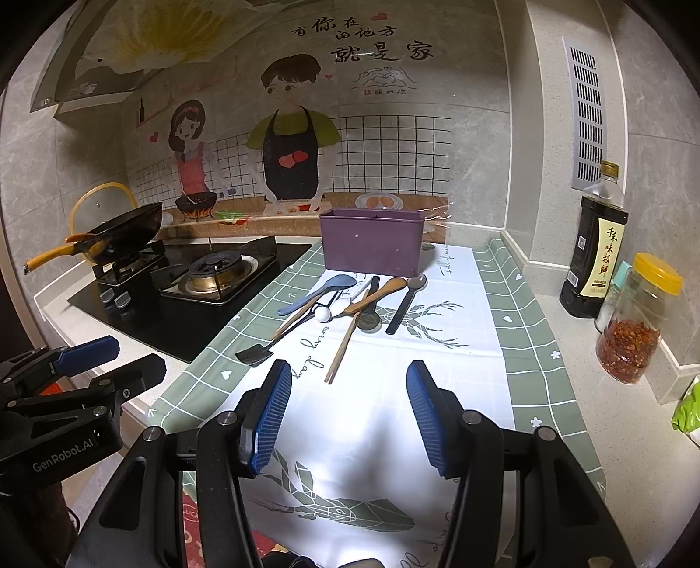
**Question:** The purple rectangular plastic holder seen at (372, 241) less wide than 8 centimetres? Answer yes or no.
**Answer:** no

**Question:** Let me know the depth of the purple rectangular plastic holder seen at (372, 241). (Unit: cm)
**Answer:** Close to 46.7 centimetres.

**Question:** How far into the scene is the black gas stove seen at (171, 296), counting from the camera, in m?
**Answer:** About 0.458 metres.

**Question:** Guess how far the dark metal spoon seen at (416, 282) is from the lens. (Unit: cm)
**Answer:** About 45.8 centimetres.

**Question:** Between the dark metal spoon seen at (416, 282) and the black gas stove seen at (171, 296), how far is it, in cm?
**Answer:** Looks like 47.6 centimetres.

